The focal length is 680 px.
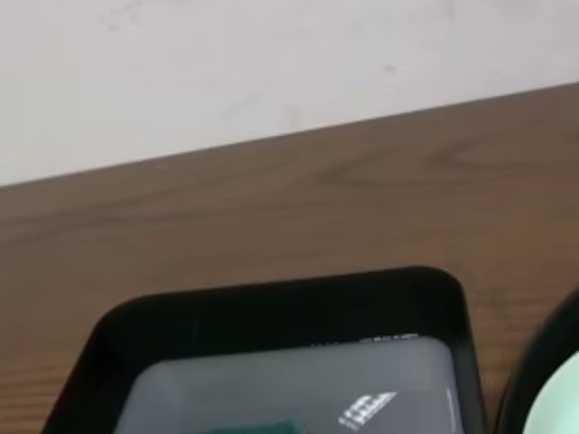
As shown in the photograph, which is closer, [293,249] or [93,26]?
[293,249]

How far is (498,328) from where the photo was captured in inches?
13.73

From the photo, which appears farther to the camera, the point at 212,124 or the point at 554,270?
the point at 212,124

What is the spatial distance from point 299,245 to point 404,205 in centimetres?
7.9

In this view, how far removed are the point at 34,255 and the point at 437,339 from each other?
0.33 metres

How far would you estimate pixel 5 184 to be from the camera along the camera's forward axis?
662 millimetres

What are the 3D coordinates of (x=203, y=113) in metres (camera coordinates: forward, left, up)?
(0.615, 0.078, 0.093)

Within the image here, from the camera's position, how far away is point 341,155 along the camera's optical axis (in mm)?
563

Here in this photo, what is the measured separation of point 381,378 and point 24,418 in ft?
0.64

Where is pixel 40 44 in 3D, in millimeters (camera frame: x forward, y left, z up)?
(589, 216, 149)

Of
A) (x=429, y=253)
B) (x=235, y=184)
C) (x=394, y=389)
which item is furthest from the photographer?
(x=235, y=184)

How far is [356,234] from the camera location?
45.4 centimetres

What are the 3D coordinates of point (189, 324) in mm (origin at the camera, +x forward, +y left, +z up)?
(365, 54, -58)

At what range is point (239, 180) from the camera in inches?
22.11

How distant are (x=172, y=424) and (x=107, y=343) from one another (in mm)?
57

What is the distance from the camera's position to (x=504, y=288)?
14.72 inches

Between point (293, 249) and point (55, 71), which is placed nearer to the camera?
point (293, 249)

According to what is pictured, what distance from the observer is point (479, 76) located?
1.924ft

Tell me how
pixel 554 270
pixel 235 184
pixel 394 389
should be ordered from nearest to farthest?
pixel 394 389
pixel 554 270
pixel 235 184

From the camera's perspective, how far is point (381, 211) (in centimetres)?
47.2

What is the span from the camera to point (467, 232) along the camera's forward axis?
16.93 inches

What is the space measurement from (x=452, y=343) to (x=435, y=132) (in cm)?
26.5

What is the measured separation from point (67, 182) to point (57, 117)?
0.197ft
